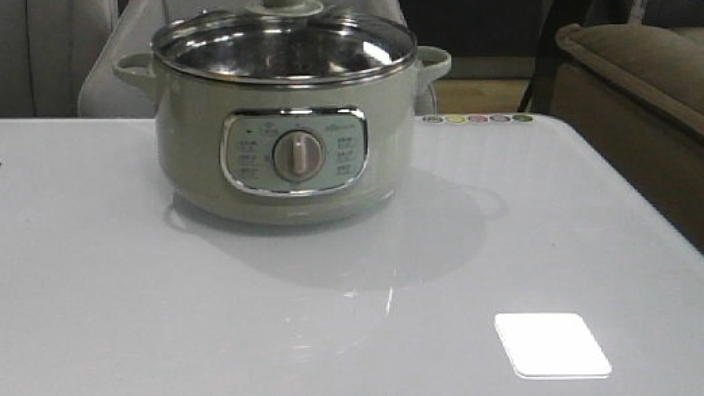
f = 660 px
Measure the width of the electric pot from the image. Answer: 10.1 inches
